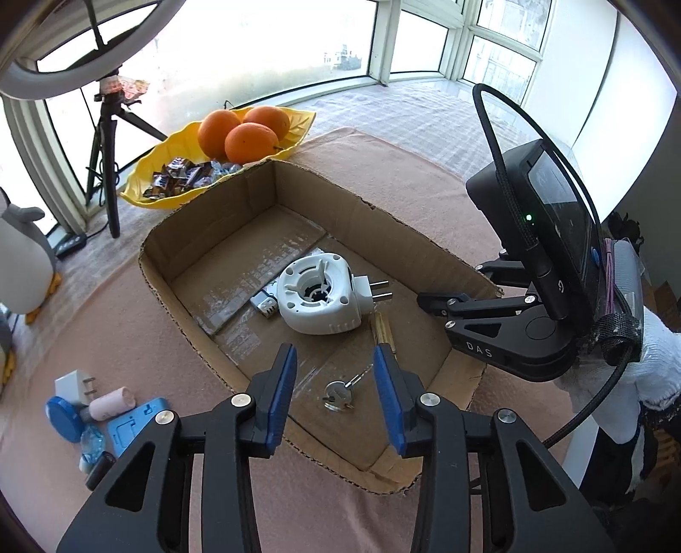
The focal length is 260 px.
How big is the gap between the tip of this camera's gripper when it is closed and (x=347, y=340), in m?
0.077

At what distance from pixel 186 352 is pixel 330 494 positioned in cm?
16.4

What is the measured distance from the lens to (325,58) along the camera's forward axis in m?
0.502

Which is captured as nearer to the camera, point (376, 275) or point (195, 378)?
point (195, 378)

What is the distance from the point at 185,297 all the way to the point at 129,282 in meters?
0.094

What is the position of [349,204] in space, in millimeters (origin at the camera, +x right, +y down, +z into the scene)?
(12, -70, 227)

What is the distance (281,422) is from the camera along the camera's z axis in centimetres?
7.7

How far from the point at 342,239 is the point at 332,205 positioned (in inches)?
1.44

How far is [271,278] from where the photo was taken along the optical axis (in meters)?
0.231

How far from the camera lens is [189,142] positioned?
333 millimetres

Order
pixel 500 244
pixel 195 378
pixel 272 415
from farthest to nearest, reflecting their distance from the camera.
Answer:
1. pixel 500 244
2. pixel 195 378
3. pixel 272 415

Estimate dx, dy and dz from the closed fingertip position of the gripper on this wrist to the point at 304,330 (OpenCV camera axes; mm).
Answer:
(-21, -2, 50)

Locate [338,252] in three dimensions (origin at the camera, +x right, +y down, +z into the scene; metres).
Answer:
(0.003, -0.031, 0.257)

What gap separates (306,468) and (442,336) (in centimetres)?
15.7

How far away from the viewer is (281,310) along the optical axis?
17.8 cm

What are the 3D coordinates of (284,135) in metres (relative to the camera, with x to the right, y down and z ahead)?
(-0.078, -0.227, 0.350)

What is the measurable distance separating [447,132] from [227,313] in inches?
22.70

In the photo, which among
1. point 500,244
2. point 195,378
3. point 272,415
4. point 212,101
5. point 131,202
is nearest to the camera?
point 272,415

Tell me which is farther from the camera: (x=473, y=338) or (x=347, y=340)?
(x=347, y=340)

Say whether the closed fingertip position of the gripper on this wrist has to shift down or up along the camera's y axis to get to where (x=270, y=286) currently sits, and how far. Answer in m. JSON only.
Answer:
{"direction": "up", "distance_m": 0.032}

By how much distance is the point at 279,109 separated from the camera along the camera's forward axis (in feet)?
1.062

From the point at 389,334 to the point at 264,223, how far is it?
0.572 feet

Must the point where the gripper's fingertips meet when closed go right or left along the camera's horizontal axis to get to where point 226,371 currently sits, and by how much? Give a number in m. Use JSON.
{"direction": "left", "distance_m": 0.068}

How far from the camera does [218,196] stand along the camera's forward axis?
0.223m

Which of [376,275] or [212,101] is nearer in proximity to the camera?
[376,275]

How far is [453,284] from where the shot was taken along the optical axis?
0.665 ft

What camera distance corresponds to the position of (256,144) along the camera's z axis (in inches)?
11.37
